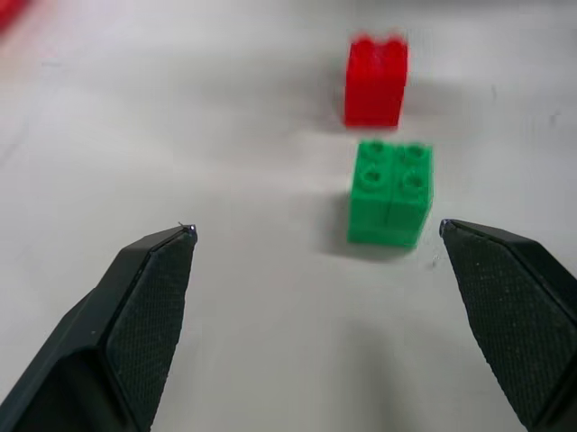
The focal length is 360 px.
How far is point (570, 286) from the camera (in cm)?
6.3
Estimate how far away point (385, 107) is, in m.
0.19
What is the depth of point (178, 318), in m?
0.09
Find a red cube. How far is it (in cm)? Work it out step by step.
Position in the image: (377, 67)
Endpoints: (373, 126), (378, 41)
Span in pixels = sqrt((378 - 373)^2 + (126 - 41)^2) = 85 px
Actual span: about 4.3 cm
Depth = focal length * actual span / span in pixels = 360 * 4.3 / 85 = 18.2 cm
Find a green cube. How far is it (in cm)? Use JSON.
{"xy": [391, 193], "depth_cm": 13.7}
